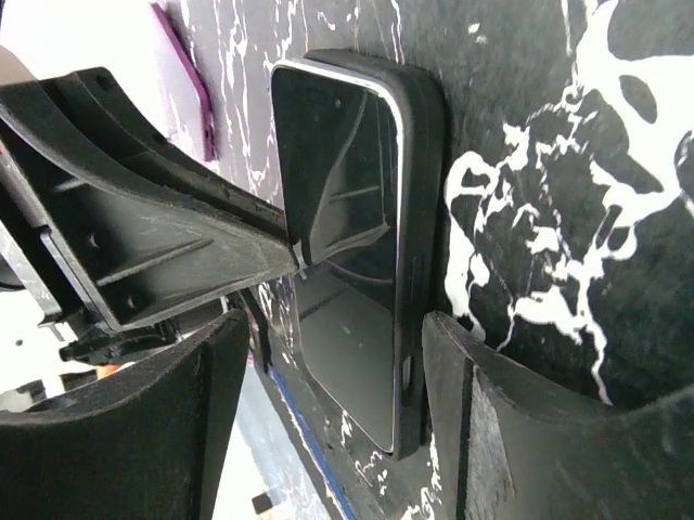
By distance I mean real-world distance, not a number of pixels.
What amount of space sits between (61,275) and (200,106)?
0.679 feet

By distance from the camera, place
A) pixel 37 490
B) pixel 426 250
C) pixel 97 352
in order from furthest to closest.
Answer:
pixel 97 352
pixel 426 250
pixel 37 490

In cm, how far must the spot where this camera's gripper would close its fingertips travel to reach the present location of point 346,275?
2.5

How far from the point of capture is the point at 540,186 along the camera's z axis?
0.329 ft

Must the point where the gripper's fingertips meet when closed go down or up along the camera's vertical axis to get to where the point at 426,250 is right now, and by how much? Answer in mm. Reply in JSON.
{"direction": "up", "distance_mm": 22}

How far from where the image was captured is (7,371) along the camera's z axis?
400 millimetres

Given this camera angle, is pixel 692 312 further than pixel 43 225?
No

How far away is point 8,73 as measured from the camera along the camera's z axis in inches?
7.52

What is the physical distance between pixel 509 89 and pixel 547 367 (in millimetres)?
66

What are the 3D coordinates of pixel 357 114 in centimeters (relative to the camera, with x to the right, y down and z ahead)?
(0.3, -4.1, 13.4)

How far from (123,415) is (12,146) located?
0.471ft

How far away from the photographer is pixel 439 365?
0.117 metres

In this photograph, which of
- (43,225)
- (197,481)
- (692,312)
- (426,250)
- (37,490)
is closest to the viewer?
(37,490)

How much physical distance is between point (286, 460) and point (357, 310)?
1.221ft

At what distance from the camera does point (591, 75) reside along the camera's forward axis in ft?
0.273

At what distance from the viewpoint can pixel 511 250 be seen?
4.46 inches

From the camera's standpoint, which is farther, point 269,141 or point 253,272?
point 269,141

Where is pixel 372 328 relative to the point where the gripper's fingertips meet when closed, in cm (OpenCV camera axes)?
(1.3, 0.5, 1.7)

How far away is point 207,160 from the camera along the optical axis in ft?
1.324

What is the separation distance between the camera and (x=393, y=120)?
12.1cm

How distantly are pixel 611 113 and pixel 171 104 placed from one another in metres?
0.527

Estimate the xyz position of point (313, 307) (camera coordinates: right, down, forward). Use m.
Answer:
(-0.014, 0.021, 0.208)

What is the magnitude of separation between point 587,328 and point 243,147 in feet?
0.832

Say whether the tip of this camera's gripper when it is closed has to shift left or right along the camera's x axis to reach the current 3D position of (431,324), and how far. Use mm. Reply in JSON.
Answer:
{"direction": "right", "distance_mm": 28}

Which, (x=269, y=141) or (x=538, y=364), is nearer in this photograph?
(x=538, y=364)

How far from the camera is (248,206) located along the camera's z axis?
20.4 cm

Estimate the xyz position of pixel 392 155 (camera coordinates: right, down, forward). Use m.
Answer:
(0.012, -0.028, 0.125)
